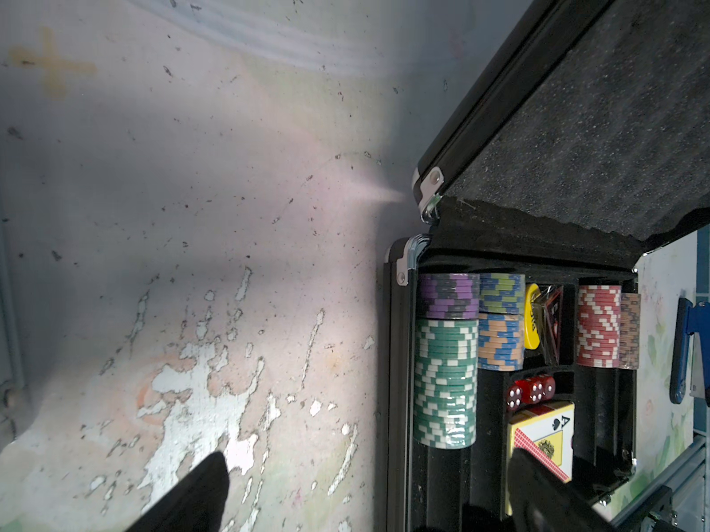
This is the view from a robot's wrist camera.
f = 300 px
[request] How far off is the spot at pixel (353,119) from whoever took this picture, in cm?
[reply] 18.0cm, roughly.
[request] Guess how far the spot at pixel (265,45) is from the lens. Report lengths in cm.
[reply] Depth: 15.8cm.
[request] What depth does the camera see the spot at pixel (313,174) at, in cm?
[reply] 16.9cm, roughly.
[request] is the spot at pixel (399,185) closer than 40cm to the camera
(yes/no)
[reply] yes
[request] does the spot at pixel (378,276) exceed 11cm in distance from the camera
(yes/no)
[reply] yes
[request] How far is the spot at pixel (163,466) from me, looking through this camera, in cm?
[reply] Roughly 13.8cm.
[request] How far off is the spot at pixel (136,142) from whoever took this picture, in cm?
[reply] Approximately 13.4cm.
